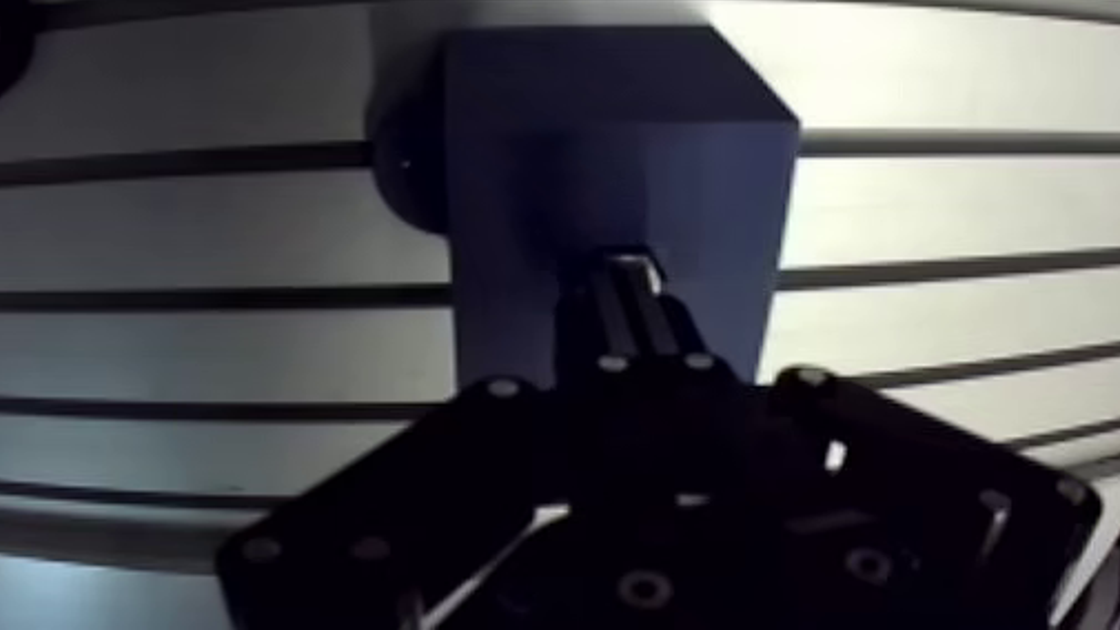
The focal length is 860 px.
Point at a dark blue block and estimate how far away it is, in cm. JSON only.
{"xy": [617, 127], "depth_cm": 16.8}
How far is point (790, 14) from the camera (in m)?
0.23
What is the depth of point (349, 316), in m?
0.28
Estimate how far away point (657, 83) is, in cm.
18.9
